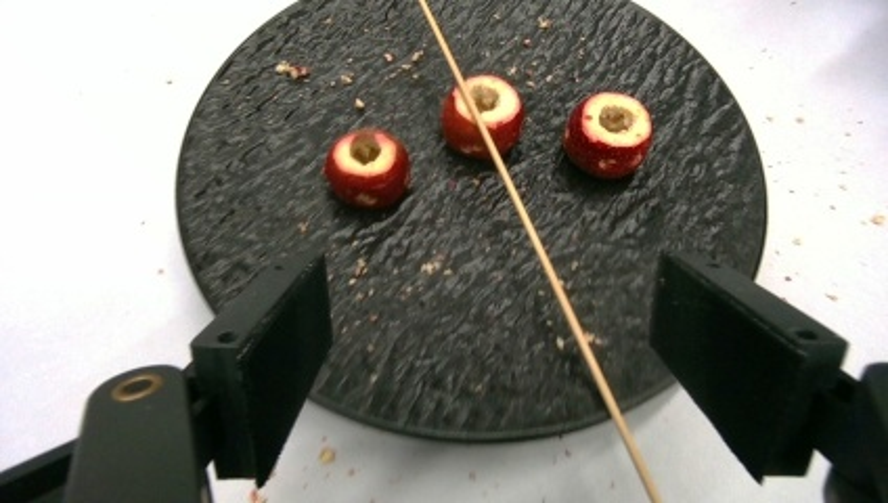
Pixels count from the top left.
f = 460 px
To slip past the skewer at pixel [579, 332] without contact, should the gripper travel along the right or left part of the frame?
left
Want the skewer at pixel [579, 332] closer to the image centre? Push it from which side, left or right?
right
